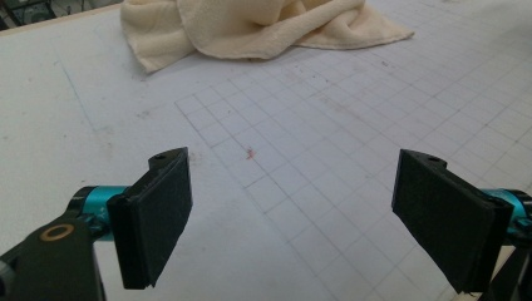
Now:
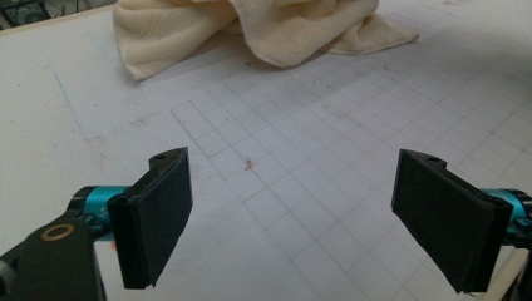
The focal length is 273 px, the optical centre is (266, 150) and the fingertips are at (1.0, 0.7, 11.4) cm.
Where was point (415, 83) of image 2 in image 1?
[413, 78]
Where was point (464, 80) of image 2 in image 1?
[461, 75]
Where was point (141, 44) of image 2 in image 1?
[149, 38]
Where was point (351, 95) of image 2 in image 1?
[349, 89]
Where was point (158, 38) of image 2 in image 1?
[166, 31]
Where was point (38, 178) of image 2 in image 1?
[49, 166]
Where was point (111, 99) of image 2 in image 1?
[118, 92]
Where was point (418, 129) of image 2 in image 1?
[414, 121]
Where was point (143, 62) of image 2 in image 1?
[154, 55]
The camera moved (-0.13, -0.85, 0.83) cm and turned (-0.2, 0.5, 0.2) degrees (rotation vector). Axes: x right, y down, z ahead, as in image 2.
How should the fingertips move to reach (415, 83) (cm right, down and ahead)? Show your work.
Match in image 1: (413, 78)
Lens distortion: small
Without the rotation = (413, 78) rotated by (0.2, -0.5, -0.2) degrees = (410, 77)
Shift in y = 77 - 83 = -6 px, too small to triangulate
Depth ~ 27.1 cm
Right of the camera ~ 15.0 cm
Down from the camera ~ -6.7 cm
From the fingertips = (right, down, depth) - fingertips = (15.0, -6.7, 27.1) - (1.0, 0.7, 11.4) = (14.0, -7.4, 15.7) cm
If I closed now, would that point be between the fingertips? no
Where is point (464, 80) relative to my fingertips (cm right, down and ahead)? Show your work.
Match in image 1: (461, 75)
Lens distortion: small
Without the rotation = (461, 75) rotated by (0.2, -0.5, -0.2) degrees = (457, 74)
Shift in x = 457 - 464 = -7 px, too small to triangulate
Depth ~ 27.4 cm
Right of the camera ~ 20.2 cm
Down from the camera ~ -7.1 cm
From the fingertips = (right, down, depth) - fingertips = (20.2, -7.1, 27.4) - (1.0, 0.7, 11.4) = (19.2, -7.8, 16.0) cm
If I closed now, would that point be between the fingertips? no
